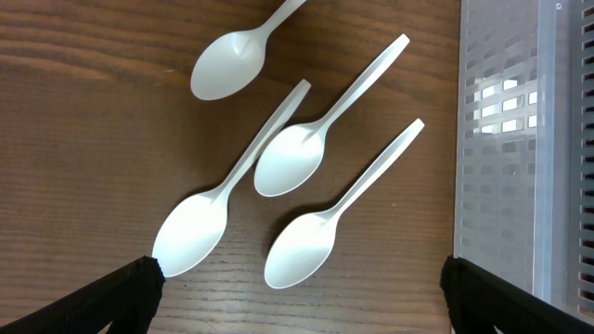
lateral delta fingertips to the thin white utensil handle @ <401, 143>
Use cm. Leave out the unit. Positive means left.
-8.0

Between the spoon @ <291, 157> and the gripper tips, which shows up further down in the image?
the gripper tips

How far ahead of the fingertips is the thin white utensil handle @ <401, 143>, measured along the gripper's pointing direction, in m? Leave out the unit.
0.149

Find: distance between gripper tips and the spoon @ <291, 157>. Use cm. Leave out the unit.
12.4

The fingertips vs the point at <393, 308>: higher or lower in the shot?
higher

